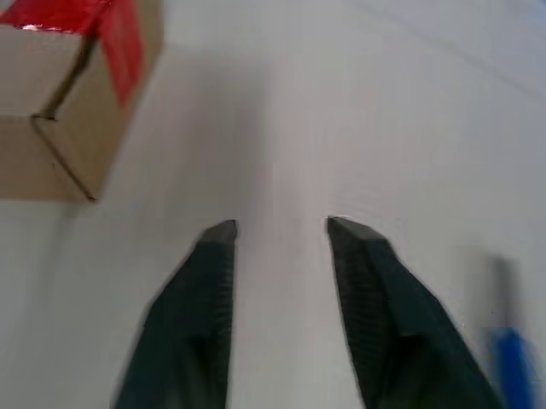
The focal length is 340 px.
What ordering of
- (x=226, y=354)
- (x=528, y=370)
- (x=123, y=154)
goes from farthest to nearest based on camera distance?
(x=123, y=154)
(x=528, y=370)
(x=226, y=354)

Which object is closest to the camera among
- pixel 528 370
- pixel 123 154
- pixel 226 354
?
pixel 226 354

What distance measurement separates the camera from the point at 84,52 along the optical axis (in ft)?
0.450

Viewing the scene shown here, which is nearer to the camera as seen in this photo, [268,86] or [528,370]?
[528,370]

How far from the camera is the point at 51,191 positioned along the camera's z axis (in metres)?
0.149

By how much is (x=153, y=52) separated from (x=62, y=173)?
0.109 m

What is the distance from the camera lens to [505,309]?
0.463ft

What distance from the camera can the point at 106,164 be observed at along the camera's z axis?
16.6cm

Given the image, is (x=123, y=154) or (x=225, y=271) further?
(x=123, y=154)

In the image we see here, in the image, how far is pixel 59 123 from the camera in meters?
0.121

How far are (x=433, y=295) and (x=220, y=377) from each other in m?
0.044

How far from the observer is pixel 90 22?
146mm

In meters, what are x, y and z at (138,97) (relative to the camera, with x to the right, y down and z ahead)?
(-0.075, -0.061, 0.197)

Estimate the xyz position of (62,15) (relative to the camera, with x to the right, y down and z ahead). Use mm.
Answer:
(-89, -82, 147)

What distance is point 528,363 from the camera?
0.129 m

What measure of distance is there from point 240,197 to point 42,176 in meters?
0.085

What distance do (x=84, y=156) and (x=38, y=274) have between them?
0.175ft

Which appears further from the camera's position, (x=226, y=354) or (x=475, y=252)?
(x=475, y=252)

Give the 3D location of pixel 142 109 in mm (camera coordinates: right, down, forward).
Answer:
(-74, -55, 200)

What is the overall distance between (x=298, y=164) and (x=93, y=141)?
0.099 meters

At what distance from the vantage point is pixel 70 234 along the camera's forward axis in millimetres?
151

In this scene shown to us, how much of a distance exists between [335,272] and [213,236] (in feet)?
0.111

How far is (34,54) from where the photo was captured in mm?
133
